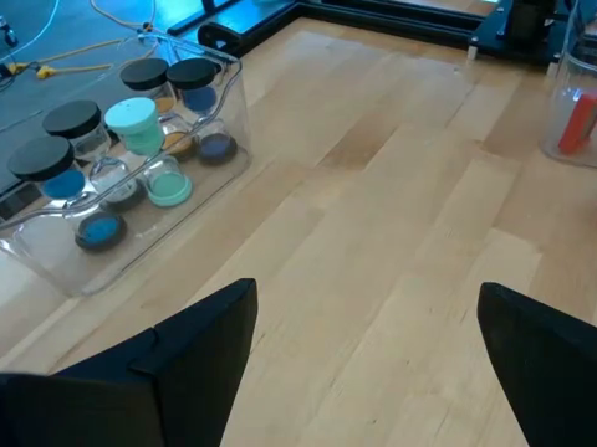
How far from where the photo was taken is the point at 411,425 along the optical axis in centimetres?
25.7

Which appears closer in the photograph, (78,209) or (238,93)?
(78,209)

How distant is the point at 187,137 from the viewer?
1.242 feet

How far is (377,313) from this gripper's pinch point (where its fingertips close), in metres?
0.22

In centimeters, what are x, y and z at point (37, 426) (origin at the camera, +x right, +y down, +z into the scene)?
(-2.5, 2.0, 4.1)

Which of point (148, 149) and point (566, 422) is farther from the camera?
point (148, 149)

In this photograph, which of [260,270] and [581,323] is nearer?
[581,323]

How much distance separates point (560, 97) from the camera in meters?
0.36

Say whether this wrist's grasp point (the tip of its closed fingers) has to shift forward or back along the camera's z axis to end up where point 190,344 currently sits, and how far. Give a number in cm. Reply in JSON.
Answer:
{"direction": "back", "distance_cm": 3.8}

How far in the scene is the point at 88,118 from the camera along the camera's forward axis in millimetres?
357

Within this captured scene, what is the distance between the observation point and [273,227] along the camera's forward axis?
0.39 m

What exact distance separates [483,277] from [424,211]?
84 mm

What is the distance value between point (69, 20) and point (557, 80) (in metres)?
3.74

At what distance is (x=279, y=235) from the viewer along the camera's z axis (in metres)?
0.38

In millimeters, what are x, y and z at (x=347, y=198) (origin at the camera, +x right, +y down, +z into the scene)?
(50, -25, 400)

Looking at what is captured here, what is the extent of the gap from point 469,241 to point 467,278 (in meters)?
0.04

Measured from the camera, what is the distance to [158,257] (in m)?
0.38

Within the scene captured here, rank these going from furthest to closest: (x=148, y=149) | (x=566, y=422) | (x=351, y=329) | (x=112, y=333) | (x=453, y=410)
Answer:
1. (x=148, y=149)
2. (x=112, y=333)
3. (x=351, y=329)
4. (x=453, y=410)
5. (x=566, y=422)

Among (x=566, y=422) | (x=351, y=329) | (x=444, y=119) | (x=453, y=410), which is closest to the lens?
(x=566, y=422)

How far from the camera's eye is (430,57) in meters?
0.56

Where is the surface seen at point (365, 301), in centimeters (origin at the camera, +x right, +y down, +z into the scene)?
(5.4, 6.3, 32.1)

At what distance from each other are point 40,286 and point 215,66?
0.26m

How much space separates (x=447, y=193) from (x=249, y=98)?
0.30 metres

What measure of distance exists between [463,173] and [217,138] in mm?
254

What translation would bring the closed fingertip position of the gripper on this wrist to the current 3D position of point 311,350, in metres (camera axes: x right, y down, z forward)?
(-0.008, 0.075, 0.192)

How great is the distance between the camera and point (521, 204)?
14.44 inches

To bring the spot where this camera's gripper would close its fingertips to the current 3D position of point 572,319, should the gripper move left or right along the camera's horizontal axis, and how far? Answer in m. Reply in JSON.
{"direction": "right", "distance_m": 0.037}
